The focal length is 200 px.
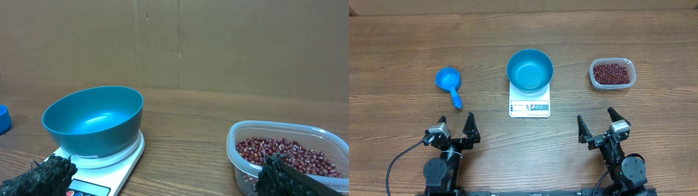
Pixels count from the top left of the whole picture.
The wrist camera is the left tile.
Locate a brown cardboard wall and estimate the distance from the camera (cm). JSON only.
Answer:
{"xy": [218, 35], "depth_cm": 56.1}

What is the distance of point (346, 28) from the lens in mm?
484

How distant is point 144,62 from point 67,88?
0.29 metres

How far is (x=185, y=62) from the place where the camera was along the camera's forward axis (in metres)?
0.62

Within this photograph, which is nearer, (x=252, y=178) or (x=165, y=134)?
(x=252, y=178)

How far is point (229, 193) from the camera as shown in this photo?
29.6 centimetres

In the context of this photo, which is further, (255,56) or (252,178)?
(255,56)

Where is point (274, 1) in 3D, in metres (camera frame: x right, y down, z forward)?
(0.251, -0.242, 0.496)

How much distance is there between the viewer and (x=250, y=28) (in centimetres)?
53.3

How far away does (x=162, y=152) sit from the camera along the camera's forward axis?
1.245ft

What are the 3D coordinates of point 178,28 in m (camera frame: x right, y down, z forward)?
(0.012, -0.205, 0.580)

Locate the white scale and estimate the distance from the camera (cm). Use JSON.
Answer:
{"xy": [99, 175], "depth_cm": 30.1}

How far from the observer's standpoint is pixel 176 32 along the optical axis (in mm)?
587

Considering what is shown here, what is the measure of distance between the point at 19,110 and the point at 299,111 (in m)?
0.76

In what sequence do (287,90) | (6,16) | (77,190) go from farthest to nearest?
(6,16), (287,90), (77,190)

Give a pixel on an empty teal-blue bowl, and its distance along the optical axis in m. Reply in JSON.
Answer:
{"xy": [93, 121], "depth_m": 0.401}

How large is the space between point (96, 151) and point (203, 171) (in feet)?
0.58

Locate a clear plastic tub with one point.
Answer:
[291, 154]

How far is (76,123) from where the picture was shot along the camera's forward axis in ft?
1.26

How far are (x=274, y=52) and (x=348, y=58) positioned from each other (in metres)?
0.17

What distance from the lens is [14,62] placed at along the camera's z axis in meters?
0.79
